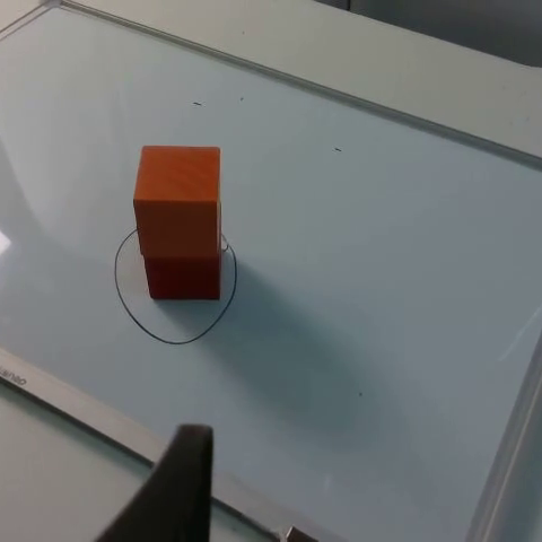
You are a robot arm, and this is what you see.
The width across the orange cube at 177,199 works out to 0.050 m.
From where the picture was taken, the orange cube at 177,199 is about 0.395 m away.
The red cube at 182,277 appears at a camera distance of 0.453 m.
